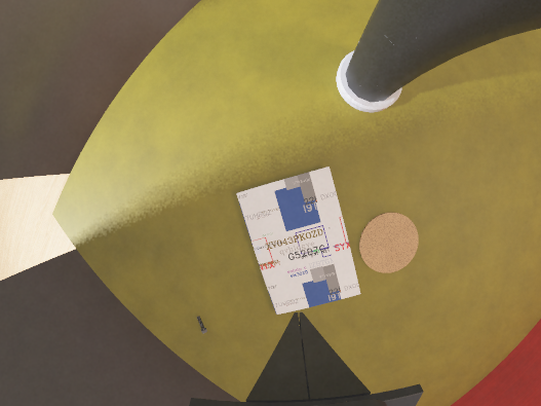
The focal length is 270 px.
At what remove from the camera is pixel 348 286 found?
1.152 ft

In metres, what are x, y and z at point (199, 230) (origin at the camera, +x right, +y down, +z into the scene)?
(-0.104, 0.040, 0.382)

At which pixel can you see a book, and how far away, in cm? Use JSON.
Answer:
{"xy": [300, 241], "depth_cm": 35.1}

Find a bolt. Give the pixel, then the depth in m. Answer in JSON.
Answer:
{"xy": [201, 325], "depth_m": 0.396}

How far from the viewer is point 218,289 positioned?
1.282 ft

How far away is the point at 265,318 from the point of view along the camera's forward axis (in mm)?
387

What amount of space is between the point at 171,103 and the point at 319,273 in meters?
0.327

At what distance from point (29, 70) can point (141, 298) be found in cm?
44.1

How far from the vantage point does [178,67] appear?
35.6cm

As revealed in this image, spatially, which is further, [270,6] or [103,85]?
[103,85]

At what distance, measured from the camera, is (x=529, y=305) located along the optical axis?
1.067 ft

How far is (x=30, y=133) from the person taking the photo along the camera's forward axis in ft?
1.201

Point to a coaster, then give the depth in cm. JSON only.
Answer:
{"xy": [388, 243], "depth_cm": 34.6}

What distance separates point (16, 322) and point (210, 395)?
51.7cm

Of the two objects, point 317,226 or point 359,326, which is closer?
point 317,226

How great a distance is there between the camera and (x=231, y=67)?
0.347m

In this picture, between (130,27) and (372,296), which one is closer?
(372,296)

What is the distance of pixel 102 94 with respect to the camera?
1.581ft

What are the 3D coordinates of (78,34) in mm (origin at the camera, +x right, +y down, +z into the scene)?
(-335, -286, 312)

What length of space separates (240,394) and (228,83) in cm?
53.4
